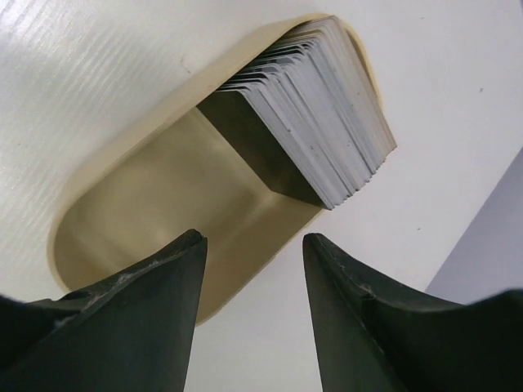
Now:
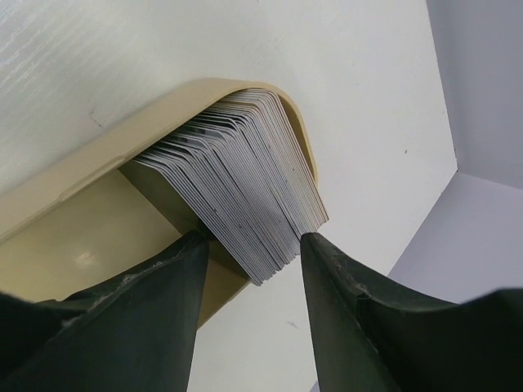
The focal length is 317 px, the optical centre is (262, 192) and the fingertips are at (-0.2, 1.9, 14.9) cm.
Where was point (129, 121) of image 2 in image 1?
[214, 64]
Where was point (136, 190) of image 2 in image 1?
[214, 129]
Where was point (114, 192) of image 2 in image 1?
[197, 131]
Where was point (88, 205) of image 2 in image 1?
[177, 142]
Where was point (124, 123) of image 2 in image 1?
[210, 66]
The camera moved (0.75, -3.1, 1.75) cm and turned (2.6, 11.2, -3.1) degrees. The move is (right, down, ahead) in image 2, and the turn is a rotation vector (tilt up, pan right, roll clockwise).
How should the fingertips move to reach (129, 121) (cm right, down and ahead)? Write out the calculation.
In image 1: (214, 64)
Lens distortion: small
Corrected for the turn = (214, 64) rotated by (-2.6, -11.2, 3.1) degrees = (156, 71)
Disparity in y = 71 − 121 = -50 px
Pixels from centre = 71 − 192 = -121 px
Depth = (focal length × move down − pixels from centre × move ahead) / disparity = (317 × (-3.1) − (-121) × 1.75) / (-50) = (-982.7 − (-211.75)) / (-50) = -770.95 / (-50) = 15.4 cm
Right of the camera = (x − centre x) × depth / focal length = (129 − 262) × 15.4 / 317 = -6.5 cm
Down from the camera = (y − centre y) × depth / focal length = (121 − 192) × 15.4 / 317 = -3.4 cm
Offset = (right, down, depth) − fingertips = (-6.5, -3.4, 15.4) − (-0.2, 1.9, 14.9) = (-6.3, -5.3, 0.5) cm
Between the fingers? no
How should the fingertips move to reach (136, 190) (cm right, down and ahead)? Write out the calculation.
In image 1: (214, 129)
Lens distortion: small
Corrected for the turn = (214, 129) rotated by (-2.6, -11.2, 3.1) degrees = (152, 137)
Disparity in y = 137 − 190 = -53 px
Pixels from centre = 137 − 192 = -55 px
Depth = (focal length × move down − pixels from centre × move ahead) / disparity = (317 × (-3.1) − (-55) × 1.75) / (-53) = (-982.7 − (-96.25)) / (-53) = -886.45 / (-53) = 16.7 cm
Right of the camera = (x − centre x) × depth / focal length = (136 − 262) × 16.7 / 317 = -6.6 cm
Down from the camera = (y − centre y) × depth / focal length = (190 − 192) × 16.7 / 317 = -0.1 cm
Offset = (right, down, depth) − fingertips = (-6.6, -0.1, 16.7) − (-0.2, 1.9, 14.9) = (-6.4, -2.0, 1.8) cm
Between the fingers? no
